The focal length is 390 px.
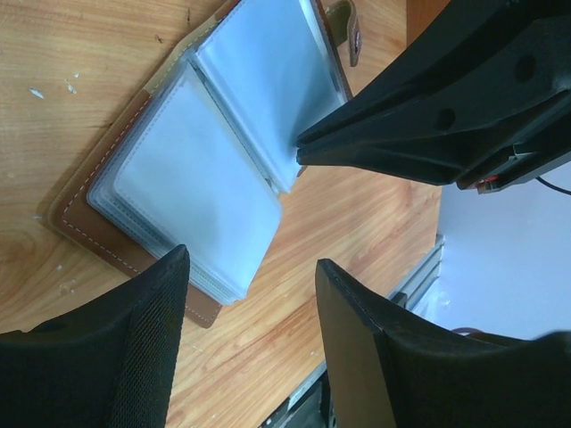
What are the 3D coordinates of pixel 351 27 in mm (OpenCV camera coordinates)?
(33, -95, 198)

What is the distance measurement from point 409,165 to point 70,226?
156mm

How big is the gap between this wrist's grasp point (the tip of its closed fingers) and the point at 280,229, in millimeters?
88

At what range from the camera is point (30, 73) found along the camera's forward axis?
108 mm

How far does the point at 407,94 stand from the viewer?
16.8cm

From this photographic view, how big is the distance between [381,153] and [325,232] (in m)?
0.106

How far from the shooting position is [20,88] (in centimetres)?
10.6

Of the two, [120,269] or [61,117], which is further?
[120,269]

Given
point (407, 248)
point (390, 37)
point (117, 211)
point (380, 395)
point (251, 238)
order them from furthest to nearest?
point (407, 248) > point (390, 37) > point (251, 238) > point (117, 211) > point (380, 395)

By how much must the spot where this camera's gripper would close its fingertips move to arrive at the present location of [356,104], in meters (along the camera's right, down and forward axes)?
(0.044, -0.070, 0.030)

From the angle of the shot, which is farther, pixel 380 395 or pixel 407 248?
pixel 407 248

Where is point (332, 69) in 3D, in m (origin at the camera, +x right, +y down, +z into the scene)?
(0.024, -0.076, 0.206)

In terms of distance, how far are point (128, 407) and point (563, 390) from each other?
72mm

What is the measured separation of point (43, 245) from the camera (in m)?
0.119

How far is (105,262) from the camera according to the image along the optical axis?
0.454ft

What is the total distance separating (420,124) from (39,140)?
0.446ft

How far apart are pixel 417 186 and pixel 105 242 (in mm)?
402

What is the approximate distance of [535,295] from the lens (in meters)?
0.607

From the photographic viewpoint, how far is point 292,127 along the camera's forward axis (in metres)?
0.204

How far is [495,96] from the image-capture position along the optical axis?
13.1cm

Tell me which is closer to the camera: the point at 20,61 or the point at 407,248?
the point at 20,61

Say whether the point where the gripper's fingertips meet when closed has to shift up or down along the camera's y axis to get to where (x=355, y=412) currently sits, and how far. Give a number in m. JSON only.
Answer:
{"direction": "down", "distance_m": 0.027}

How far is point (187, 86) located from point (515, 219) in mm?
591

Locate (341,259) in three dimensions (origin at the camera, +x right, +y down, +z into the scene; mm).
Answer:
(45, 38, 319)

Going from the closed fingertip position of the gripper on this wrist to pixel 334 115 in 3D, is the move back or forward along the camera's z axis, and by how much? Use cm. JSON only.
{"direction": "forward", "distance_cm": 3.8}

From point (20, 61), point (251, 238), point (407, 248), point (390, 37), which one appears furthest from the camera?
point (407, 248)

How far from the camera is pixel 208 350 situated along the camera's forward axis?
7.75 inches
